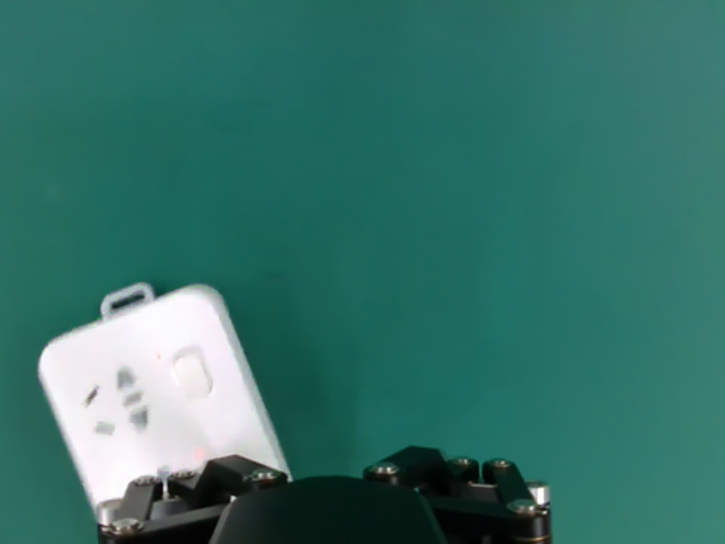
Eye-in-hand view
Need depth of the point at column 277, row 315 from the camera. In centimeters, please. ~29.6 cm
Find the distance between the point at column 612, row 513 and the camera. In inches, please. ~12.2 in
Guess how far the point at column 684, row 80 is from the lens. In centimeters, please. ~30.4 cm
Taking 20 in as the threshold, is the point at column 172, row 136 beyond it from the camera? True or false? false
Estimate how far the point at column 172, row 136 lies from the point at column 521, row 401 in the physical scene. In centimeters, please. ~19.1 cm
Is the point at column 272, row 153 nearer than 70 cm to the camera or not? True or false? true
